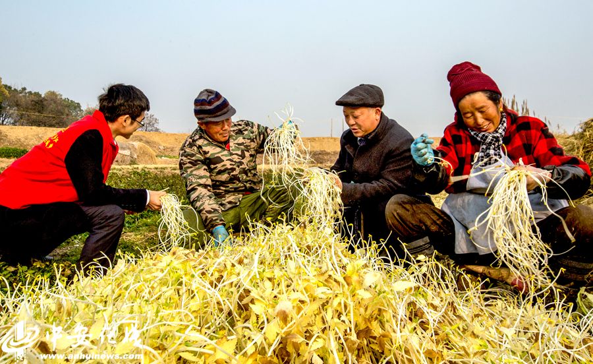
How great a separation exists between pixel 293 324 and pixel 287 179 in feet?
6.47

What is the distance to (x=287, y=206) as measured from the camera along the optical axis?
352 centimetres

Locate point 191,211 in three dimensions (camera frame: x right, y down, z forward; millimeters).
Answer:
(-859, 240, 3445)

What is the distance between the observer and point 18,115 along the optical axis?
95.0 feet

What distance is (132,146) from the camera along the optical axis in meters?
14.5

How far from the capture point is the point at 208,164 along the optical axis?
362 cm

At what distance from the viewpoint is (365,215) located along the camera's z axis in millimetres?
3398

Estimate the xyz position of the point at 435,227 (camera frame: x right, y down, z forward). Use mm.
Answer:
(972, 315, 2941)

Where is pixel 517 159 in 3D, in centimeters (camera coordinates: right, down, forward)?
(143, -14, 273)

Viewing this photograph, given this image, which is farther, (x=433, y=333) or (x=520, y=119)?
(x=520, y=119)

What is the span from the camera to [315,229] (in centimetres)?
207

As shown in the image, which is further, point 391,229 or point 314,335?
point 391,229

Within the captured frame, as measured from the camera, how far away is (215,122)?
345cm

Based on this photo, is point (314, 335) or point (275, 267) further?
point (275, 267)

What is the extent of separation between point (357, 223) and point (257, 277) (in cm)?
201

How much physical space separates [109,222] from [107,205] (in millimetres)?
145

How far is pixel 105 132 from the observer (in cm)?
313

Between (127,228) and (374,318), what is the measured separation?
15.6ft

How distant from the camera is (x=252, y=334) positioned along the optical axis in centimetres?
121

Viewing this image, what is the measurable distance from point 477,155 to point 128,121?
2569mm

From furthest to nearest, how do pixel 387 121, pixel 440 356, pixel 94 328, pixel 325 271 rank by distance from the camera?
pixel 387 121 > pixel 325 271 > pixel 440 356 > pixel 94 328

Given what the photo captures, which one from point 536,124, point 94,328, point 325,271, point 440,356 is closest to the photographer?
point 94,328

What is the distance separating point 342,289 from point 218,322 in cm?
42
